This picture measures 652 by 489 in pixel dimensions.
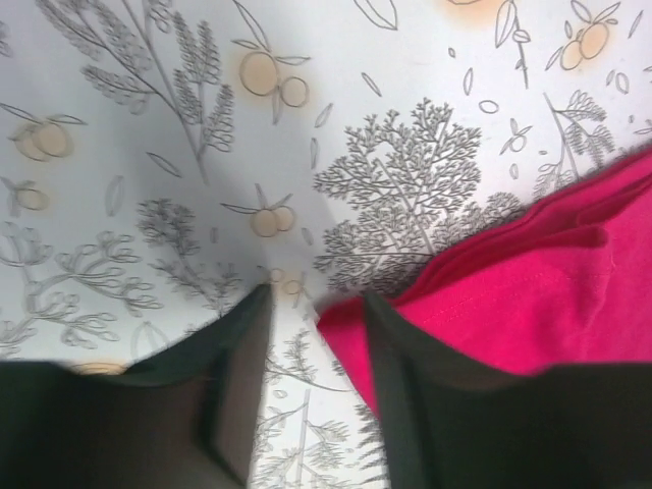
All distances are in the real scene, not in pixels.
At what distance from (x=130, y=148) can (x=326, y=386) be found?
0.443ft

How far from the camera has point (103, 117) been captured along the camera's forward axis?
0.358 feet

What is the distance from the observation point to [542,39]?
12.2 centimetres

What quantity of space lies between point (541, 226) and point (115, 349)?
17.3cm

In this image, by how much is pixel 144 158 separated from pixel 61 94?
0.025m

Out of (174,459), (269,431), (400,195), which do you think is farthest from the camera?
(269,431)

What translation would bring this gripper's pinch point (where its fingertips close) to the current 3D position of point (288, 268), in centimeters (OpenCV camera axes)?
(-0.9, -1.0, 0.0)

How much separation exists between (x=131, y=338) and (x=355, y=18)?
13.4 cm

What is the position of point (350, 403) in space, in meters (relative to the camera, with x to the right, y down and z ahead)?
(0.017, 0.079, 0.203)

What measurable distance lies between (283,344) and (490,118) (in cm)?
11.7

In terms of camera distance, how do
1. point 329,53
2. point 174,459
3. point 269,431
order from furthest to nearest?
point 269,431, point 329,53, point 174,459

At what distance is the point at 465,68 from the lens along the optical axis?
0.401ft

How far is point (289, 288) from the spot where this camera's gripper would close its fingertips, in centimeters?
1.1

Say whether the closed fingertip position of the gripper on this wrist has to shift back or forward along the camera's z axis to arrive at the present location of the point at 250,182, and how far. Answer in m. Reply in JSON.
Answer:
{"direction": "back", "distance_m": 0.021}

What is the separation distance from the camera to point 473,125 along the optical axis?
0.437 feet

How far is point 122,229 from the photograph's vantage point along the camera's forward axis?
5.03 inches

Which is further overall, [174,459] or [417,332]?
[417,332]

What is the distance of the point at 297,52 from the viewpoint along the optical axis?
11.0 cm

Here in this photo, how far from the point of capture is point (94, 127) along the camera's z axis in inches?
4.33

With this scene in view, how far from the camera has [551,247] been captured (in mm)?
153

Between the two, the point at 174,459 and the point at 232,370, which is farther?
the point at 232,370

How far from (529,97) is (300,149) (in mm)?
78

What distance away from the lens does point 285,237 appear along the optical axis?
5.58 inches

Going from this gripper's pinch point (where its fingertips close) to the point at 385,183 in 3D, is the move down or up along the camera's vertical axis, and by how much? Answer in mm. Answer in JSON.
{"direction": "up", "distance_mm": 40}

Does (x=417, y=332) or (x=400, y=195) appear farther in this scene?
(x=400, y=195)

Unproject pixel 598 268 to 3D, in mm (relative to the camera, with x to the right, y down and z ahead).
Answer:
(110, 8, 155)

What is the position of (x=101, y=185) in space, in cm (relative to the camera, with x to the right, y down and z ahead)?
(-6.5, -1.9, 11.9)
